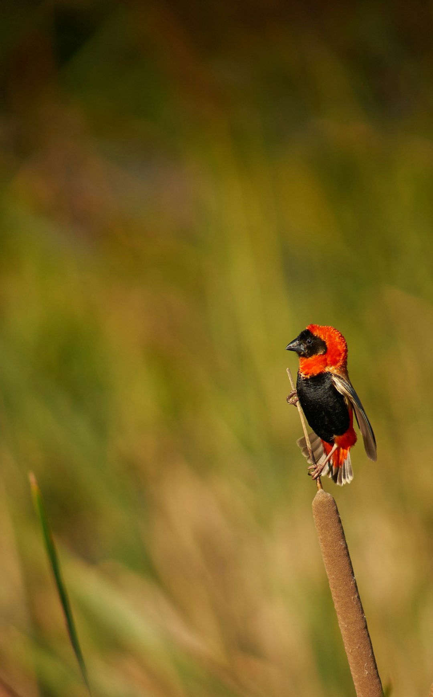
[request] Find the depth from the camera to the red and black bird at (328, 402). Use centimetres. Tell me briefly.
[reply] 59.7 cm.
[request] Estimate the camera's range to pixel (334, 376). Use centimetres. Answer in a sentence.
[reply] I'd estimate 60.9 cm.
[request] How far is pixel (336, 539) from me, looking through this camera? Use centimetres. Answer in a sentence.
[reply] It's 49.8 cm away.
